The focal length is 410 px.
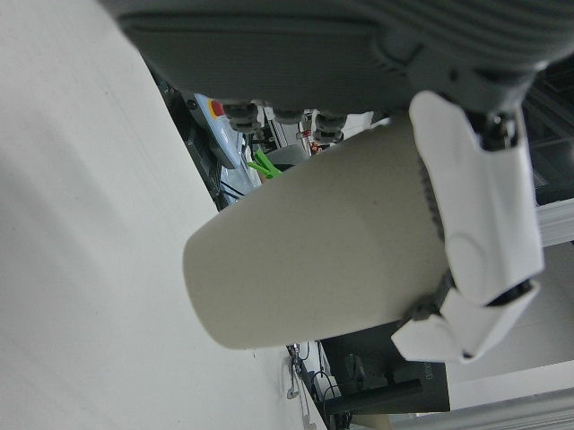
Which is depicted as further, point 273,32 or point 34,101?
point 34,101

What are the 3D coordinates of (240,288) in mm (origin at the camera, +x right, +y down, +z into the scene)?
(-16, 26, 141)

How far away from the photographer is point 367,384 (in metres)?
1.20

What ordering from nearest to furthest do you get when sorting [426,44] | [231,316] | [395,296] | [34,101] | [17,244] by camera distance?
[426,44], [395,296], [231,316], [17,244], [34,101]

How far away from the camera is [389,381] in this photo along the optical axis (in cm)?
116.9

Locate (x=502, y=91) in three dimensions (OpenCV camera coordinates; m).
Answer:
(0.036, -0.021, 0.070)

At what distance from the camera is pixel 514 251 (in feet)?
0.28

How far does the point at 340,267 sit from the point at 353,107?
51 mm

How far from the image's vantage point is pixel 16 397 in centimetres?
22.6

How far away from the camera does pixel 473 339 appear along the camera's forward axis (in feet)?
0.34

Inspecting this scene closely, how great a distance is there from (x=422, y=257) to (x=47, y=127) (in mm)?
295

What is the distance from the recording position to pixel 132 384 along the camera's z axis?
0.33 metres

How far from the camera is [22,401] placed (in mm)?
229

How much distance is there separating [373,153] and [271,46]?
5.8cm

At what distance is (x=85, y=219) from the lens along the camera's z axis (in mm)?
321

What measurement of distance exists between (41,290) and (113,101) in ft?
0.71

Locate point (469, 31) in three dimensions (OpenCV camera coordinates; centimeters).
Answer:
(2.7, -2.7, 6.2)

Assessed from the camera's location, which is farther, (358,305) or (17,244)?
(17,244)

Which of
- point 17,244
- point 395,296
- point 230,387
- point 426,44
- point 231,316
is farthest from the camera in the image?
point 230,387

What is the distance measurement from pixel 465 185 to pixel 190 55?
61 mm

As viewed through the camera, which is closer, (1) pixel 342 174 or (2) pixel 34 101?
(1) pixel 342 174

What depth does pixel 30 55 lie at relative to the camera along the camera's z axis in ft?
1.00

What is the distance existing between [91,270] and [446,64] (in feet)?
1.00
